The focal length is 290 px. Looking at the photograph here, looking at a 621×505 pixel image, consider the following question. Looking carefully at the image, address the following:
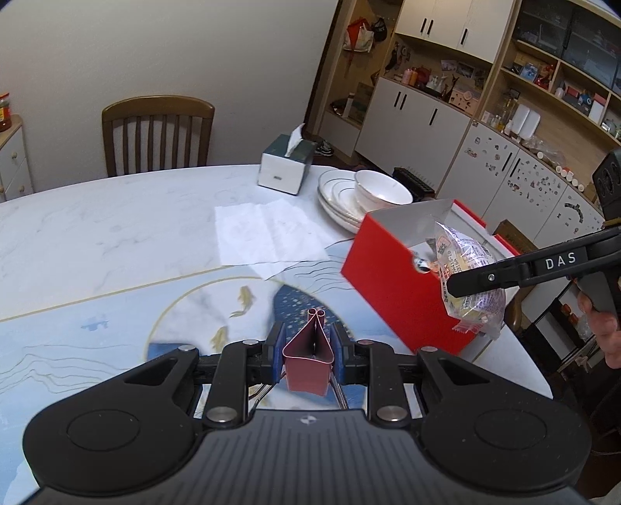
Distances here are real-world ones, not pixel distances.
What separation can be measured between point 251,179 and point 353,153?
240.5cm

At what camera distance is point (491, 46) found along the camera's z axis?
1.302 meters

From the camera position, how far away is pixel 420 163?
6.932 ft

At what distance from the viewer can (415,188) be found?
6.820 ft

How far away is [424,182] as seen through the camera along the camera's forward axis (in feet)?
6.988

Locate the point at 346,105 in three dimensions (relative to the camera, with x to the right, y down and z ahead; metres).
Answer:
(0.407, -1.583, 2.685)

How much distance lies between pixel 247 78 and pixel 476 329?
1.229 meters

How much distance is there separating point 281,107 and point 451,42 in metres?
1.556

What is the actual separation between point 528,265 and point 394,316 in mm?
240

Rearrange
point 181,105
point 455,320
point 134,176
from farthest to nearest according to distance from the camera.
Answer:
point 181,105
point 134,176
point 455,320

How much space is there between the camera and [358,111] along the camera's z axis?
8.477ft

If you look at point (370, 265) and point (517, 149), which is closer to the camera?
point (370, 265)

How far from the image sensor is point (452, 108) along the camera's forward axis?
1.762 meters

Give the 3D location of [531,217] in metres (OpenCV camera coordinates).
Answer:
(1.456, -0.270, 1.463)

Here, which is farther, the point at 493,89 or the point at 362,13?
the point at 362,13

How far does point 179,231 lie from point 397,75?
2.600 m

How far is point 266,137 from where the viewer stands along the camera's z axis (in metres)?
1.301

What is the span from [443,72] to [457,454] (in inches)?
110.93

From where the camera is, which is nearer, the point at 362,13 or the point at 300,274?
the point at 300,274

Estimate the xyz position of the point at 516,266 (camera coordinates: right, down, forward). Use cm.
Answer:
(13.2, 0.5, 14.9)

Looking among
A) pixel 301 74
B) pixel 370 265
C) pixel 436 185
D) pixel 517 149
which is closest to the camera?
pixel 370 265

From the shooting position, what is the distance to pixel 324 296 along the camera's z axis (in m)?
0.395

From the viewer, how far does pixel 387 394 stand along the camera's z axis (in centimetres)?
6.7
